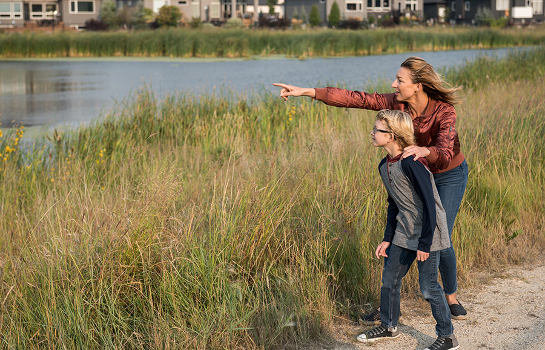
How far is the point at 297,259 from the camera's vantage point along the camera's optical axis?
3693 millimetres

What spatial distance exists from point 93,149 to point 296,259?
5.01 m

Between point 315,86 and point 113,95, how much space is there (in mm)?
6836

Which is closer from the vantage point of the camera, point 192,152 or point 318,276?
point 318,276

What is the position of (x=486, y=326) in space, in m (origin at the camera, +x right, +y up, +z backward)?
(1.28, -0.91, -3.48)

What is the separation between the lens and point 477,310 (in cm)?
372

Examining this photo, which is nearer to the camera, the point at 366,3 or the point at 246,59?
the point at 246,59

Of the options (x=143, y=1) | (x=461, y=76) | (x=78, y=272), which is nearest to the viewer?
(x=78, y=272)

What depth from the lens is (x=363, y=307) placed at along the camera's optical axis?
12.4 feet

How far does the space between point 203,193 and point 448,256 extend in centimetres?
232

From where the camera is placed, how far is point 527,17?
198 ft

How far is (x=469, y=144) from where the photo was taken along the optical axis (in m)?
5.88

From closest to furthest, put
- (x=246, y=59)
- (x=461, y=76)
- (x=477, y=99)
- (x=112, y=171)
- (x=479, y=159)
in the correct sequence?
(x=479, y=159) → (x=112, y=171) → (x=477, y=99) → (x=461, y=76) → (x=246, y=59)

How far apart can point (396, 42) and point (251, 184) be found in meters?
31.1

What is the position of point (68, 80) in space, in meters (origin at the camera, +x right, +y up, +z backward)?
(-8.00, 3.72, -22.77)

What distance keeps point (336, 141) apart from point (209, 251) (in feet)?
9.44

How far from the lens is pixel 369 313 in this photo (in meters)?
3.72

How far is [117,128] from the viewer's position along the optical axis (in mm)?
8703

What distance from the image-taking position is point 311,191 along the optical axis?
4652mm

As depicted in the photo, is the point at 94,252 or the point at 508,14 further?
the point at 508,14

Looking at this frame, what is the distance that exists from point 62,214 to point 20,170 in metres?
2.98

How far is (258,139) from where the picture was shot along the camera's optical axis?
8500 millimetres

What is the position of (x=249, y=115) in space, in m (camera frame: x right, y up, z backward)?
(-0.40, 1.03, -10.02)
